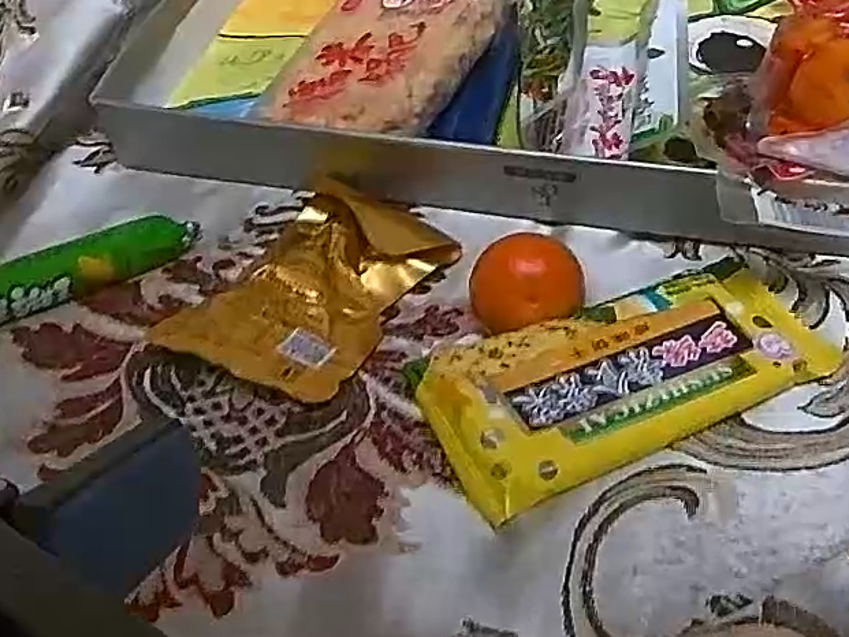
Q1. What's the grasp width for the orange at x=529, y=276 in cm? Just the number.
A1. 3.4

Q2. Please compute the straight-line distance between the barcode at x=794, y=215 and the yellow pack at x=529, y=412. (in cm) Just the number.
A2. 8.9

